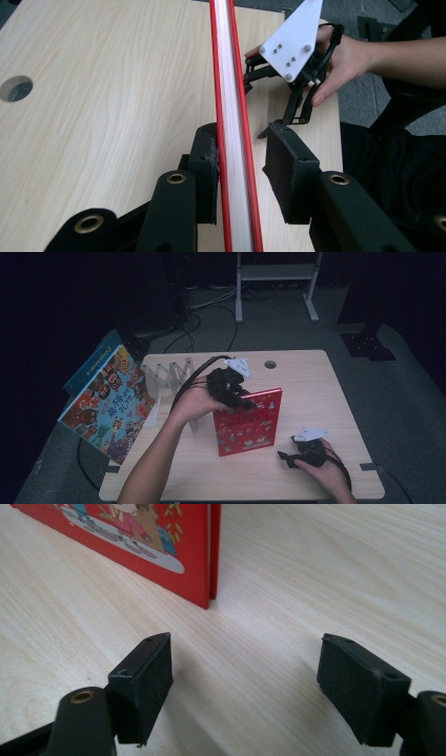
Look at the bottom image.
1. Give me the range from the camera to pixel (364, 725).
Around 6.4 centimeters.
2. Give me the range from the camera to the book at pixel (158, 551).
Around 9.4 centimeters.
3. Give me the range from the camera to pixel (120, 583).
Around 13.4 centimeters.
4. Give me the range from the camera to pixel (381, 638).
Around 11.4 centimeters.
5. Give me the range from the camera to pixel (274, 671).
Around 10.7 centimeters.
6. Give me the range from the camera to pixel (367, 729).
Around 6.2 centimeters.
